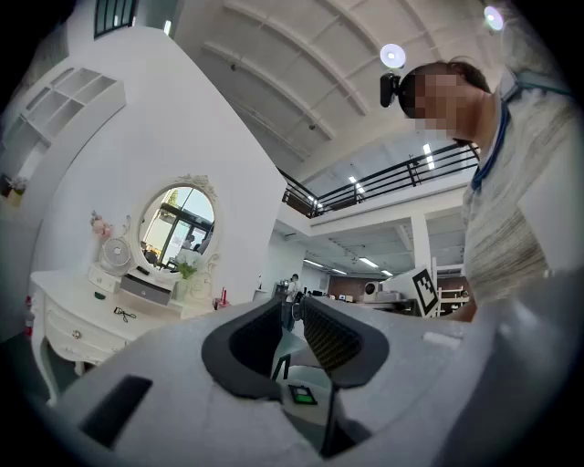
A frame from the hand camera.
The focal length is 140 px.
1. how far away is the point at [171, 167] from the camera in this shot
Roughly 691 mm from the viewpoint.
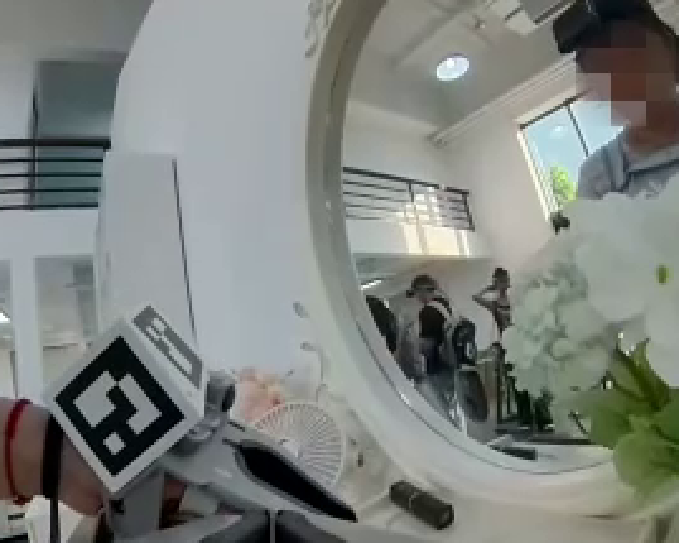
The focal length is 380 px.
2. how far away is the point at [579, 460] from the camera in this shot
Roughly 291 mm from the viewpoint.
